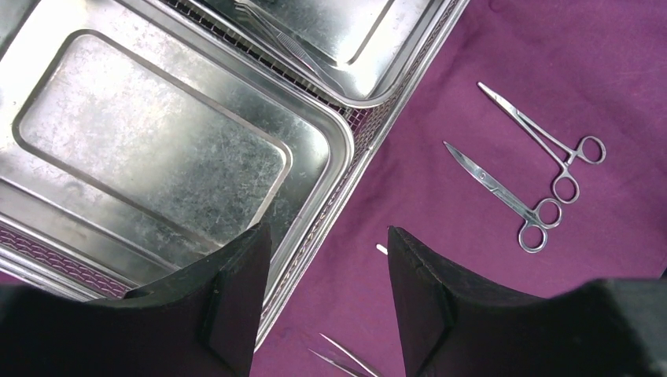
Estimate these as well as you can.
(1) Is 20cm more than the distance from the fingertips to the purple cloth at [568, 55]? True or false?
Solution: false
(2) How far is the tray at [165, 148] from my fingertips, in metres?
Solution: 0.16
